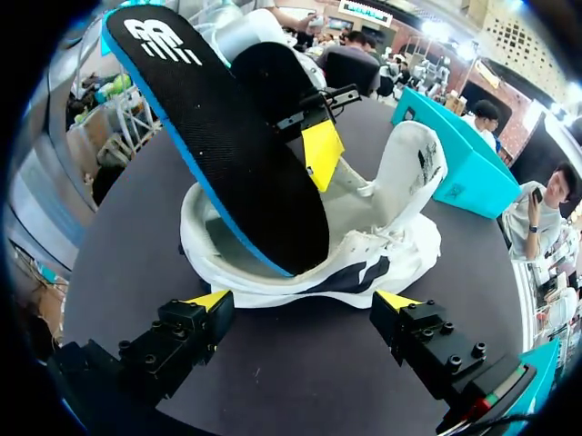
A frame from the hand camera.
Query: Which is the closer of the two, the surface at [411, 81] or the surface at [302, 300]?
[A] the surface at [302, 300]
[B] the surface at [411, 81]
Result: A
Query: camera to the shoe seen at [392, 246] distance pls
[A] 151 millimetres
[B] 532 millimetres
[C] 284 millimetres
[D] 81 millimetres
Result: A
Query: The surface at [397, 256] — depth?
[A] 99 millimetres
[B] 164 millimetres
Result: B
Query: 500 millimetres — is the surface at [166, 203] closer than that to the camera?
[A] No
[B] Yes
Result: B
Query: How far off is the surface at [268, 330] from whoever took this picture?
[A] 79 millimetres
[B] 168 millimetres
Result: B
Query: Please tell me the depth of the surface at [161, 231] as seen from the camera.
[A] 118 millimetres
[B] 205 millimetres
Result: B
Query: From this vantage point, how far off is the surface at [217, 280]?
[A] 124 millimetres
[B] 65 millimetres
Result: A
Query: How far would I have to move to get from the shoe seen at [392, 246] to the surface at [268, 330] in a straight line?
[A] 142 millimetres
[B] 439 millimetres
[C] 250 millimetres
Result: A
